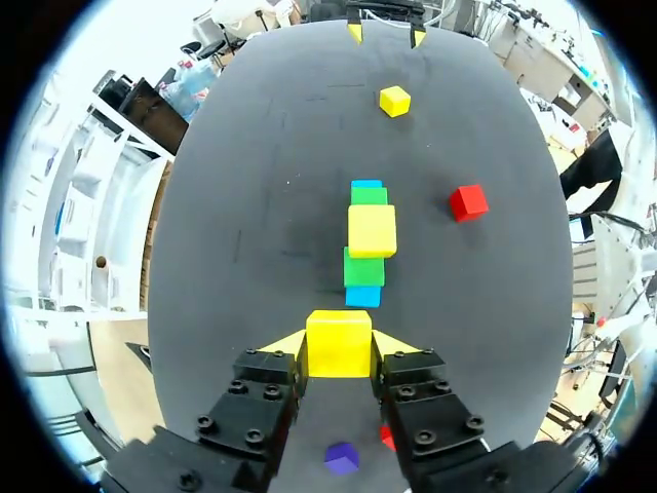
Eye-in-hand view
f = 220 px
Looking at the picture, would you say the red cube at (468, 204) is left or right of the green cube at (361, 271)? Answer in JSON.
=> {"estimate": "right"}
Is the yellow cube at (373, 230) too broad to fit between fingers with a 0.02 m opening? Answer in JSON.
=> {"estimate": true}
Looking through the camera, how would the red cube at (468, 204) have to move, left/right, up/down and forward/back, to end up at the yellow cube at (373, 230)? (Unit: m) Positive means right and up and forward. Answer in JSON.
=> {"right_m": -0.113, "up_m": -0.035, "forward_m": -0.055}
